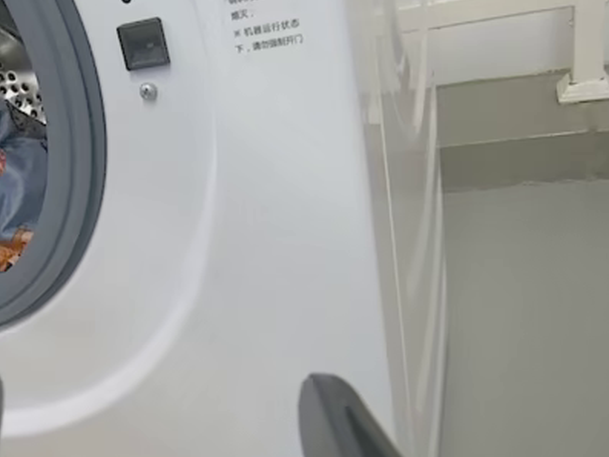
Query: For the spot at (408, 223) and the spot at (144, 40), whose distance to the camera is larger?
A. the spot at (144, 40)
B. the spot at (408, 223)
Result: B.
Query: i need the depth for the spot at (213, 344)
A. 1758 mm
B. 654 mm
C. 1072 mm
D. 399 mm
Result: D.
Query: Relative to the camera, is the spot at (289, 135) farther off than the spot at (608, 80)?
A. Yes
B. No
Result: B.
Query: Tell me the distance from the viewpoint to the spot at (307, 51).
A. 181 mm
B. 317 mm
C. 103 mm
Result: B.
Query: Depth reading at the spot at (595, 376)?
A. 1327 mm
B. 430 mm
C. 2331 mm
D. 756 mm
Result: D.
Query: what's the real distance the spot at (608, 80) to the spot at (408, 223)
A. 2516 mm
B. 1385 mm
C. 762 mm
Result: C.
